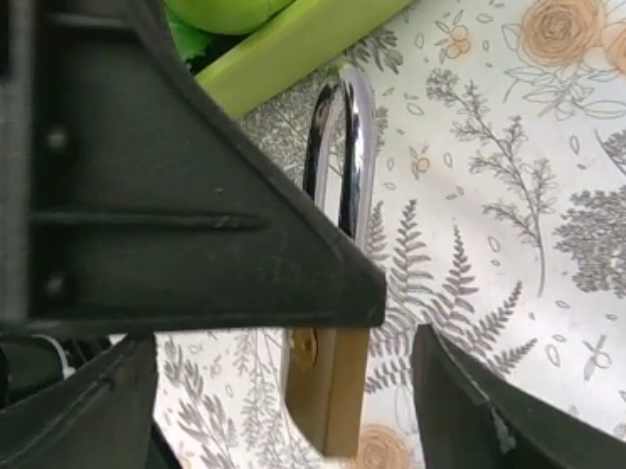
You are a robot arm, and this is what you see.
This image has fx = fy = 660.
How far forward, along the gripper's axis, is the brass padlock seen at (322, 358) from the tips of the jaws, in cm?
Measured along the approach axis, the fingertips are short of the brass padlock seen at (322, 358) by 0.6 centimetres.
